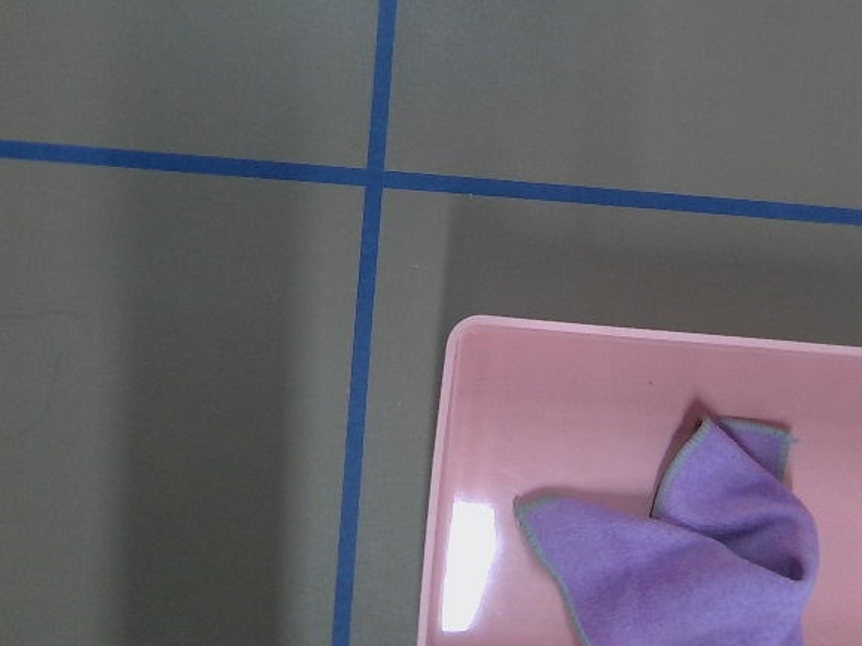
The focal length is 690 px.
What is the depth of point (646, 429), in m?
0.414
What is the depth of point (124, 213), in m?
0.390
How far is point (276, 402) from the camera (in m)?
0.396
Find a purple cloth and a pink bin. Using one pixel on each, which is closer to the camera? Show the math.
Purple cloth: pixel (716, 570), depth ≈ 36.2 cm
Pink bin: pixel (567, 407), depth ≈ 41.0 cm
Compare the depths: 36.2 < 41.0
Closer to the camera: purple cloth
